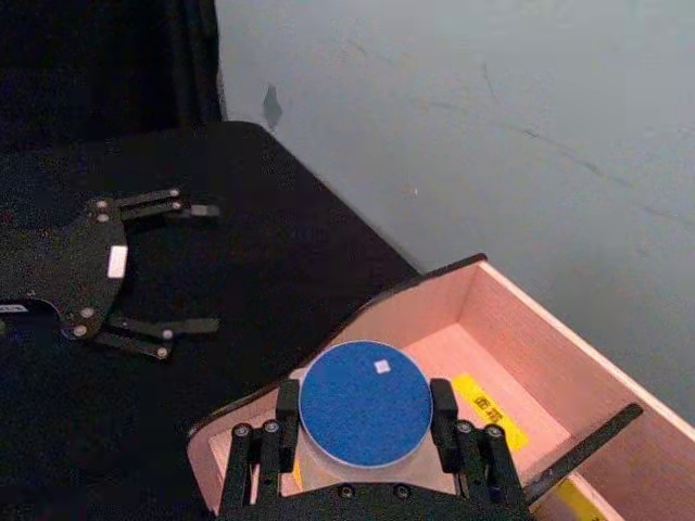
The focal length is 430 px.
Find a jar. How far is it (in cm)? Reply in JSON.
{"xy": [364, 405], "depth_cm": 14.9}
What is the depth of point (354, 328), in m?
0.227
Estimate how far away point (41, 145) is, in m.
0.685
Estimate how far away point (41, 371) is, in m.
0.331
